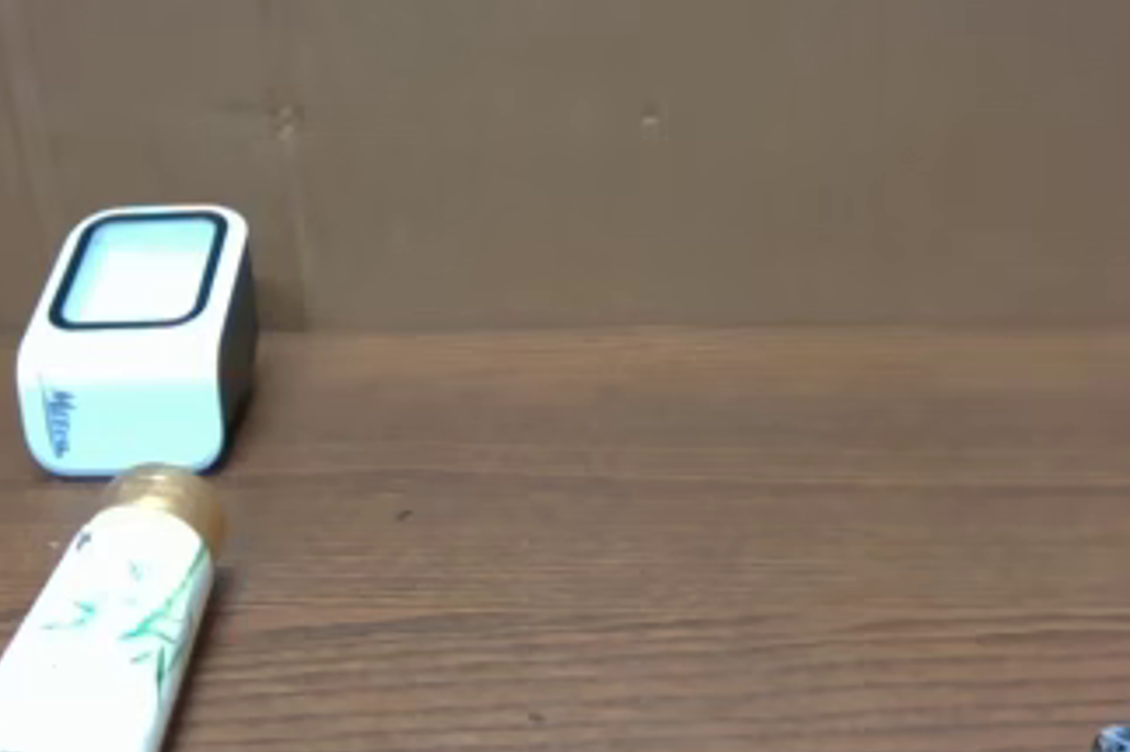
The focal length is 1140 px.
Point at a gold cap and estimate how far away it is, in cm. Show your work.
Location: (166, 487)
Endpoints: (121, 476), (222, 523)
Size in pixels = sqrt((222 - 121)^2 + (523 - 476)^2) = 111 px
Physical size: about 4.3 cm
Distance from the camera = focal length * physical size / size in pixels = 1140 * 4.3 / 111 = 44.2 cm
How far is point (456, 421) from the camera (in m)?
0.55
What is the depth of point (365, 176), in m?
0.62
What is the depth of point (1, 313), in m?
0.68
